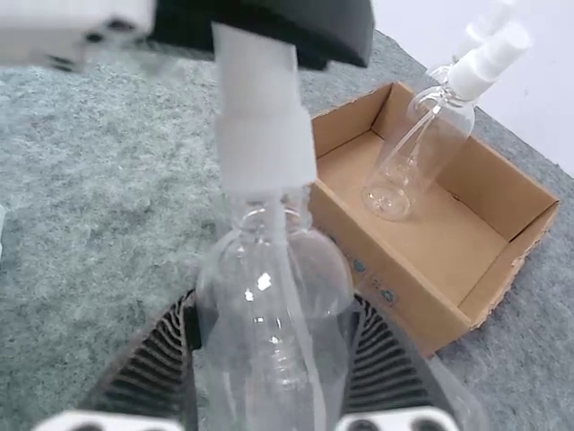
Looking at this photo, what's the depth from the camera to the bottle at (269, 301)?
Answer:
10.9 cm
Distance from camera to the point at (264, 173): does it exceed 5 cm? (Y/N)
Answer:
Y
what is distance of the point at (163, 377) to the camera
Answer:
8.8 cm
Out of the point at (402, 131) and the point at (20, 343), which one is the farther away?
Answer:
the point at (402, 131)
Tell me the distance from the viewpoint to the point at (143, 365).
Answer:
8.9 cm
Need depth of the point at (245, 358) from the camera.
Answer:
11.2 cm
